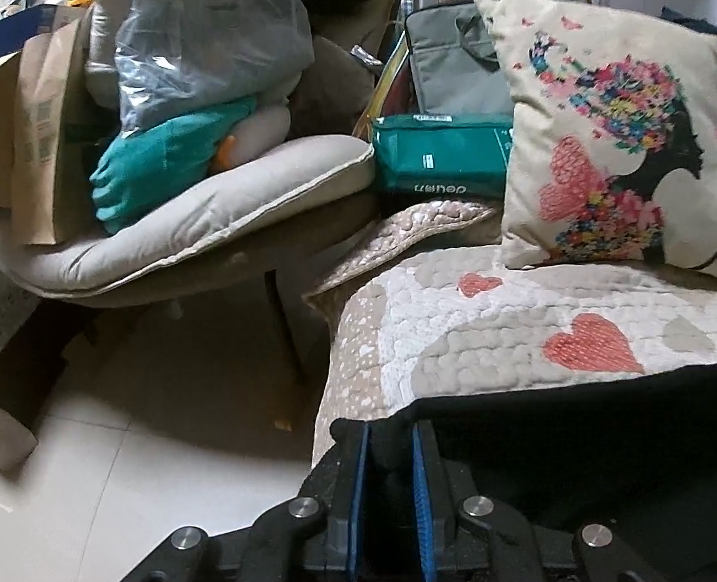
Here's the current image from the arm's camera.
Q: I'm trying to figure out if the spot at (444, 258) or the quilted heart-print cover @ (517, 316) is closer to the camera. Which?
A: The quilted heart-print cover @ (517, 316).
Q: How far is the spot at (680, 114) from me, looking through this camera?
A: Somewhere near 0.286 m.
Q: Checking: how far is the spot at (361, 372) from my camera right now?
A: Its depth is about 0.320 m.
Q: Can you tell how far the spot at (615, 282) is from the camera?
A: I'd say 0.343 m.
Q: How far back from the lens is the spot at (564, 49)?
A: Close to 0.329 m.
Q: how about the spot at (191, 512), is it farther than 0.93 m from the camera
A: No.
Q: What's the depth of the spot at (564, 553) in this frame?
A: About 0.055 m from the camera.
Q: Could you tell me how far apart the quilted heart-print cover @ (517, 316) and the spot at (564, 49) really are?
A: 0.316 m or so.
